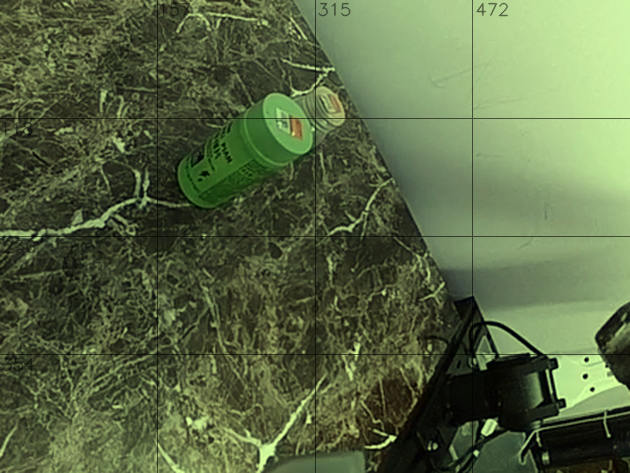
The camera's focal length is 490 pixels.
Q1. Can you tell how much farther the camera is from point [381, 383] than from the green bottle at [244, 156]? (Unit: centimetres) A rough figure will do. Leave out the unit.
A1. 16

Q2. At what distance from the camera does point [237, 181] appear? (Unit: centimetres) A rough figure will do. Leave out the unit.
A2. 36

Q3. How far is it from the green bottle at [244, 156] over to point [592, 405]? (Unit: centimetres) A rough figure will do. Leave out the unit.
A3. 72

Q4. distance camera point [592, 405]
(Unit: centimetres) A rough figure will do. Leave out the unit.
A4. 70

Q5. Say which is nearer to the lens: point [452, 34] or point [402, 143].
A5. point [452, 34]

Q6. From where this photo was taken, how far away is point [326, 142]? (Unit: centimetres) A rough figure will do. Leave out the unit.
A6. 57

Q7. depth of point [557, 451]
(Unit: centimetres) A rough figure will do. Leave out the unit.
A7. 75

